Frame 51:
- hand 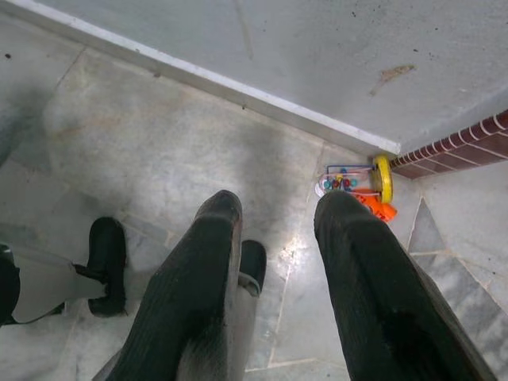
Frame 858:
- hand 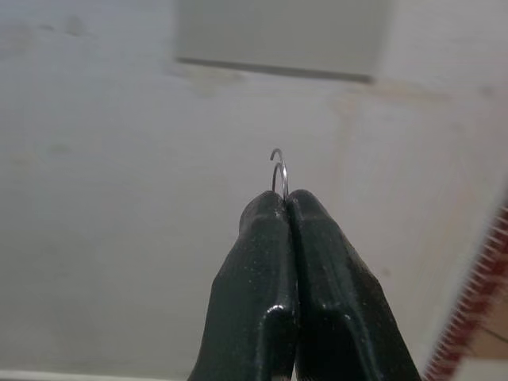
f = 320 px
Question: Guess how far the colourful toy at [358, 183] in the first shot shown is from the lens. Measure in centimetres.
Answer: Approx. 62.7 cm

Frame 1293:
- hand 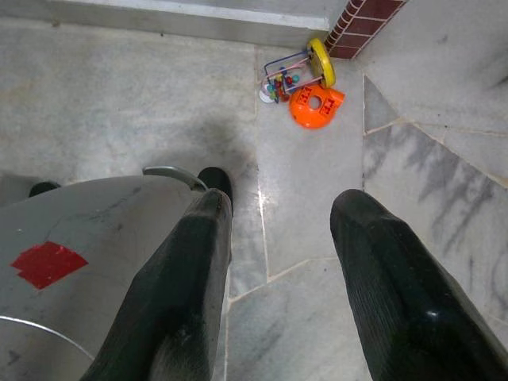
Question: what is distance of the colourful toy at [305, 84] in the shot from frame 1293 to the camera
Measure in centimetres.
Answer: Approx. 58.5 cm

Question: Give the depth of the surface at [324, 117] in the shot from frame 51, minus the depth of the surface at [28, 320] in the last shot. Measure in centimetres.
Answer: 48.2 cm

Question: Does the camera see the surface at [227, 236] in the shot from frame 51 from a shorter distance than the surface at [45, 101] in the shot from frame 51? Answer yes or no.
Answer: Yes

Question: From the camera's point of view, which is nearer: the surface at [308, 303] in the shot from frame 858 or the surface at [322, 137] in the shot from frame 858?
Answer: The surface at [308, 303] in the shot from frame 858

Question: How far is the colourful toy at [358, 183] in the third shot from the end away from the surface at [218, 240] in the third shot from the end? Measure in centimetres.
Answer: Approx. 59.8 cm

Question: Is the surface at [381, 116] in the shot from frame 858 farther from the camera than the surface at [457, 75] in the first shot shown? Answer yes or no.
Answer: Yes

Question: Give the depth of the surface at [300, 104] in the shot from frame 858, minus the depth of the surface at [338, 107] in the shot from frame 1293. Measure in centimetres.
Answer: -11.1 cm

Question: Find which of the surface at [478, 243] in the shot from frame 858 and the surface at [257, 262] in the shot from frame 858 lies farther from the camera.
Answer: The surface at [478, 243] in the shot from frame 858

